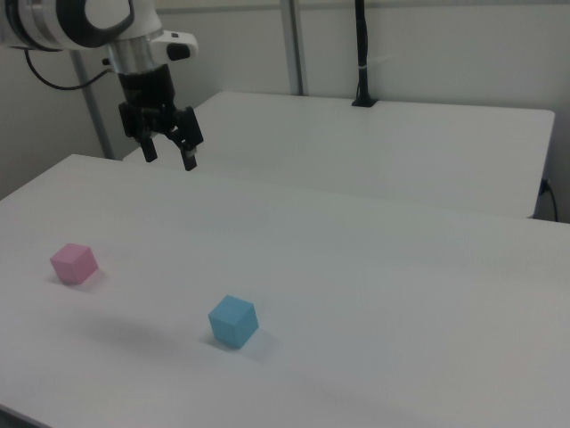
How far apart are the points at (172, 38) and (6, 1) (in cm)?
21.2
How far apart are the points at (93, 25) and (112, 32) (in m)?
0.034
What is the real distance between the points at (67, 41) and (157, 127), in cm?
19.8
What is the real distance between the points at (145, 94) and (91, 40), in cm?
13.2
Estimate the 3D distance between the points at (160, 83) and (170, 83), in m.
0.023
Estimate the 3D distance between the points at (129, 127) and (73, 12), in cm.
26.2
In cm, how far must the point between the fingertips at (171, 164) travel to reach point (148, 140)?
5.8
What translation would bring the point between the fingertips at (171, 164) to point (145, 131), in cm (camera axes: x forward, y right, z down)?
-2.1, -3.8, -5.2
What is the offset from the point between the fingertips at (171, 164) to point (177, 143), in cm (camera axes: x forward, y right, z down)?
-5.8, 2.2, -2.8
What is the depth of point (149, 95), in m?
0.799
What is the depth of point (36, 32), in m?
0.683
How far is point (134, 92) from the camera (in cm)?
79.8
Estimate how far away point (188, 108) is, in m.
0.819
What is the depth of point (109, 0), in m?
0.677
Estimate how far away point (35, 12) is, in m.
0.663
